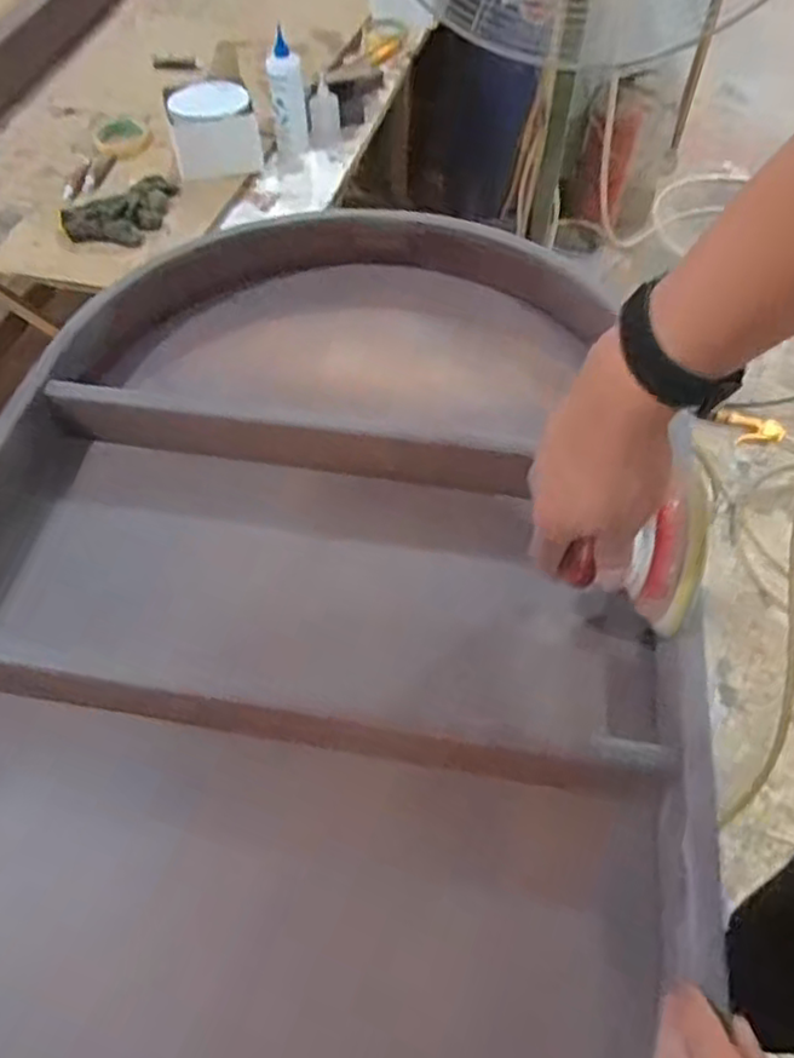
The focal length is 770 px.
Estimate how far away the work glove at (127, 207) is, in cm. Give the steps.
Endpoints: (63, 231), (179, 187)
Physical span: about 18.3 cm
Apparent span = sqrt((179 - 63)^2 + (231 - 187)^2) = 124 px
Distance from the camera = focal length * physical span / apparent span = 770 * 18.3 / 124 = 113.6 cm
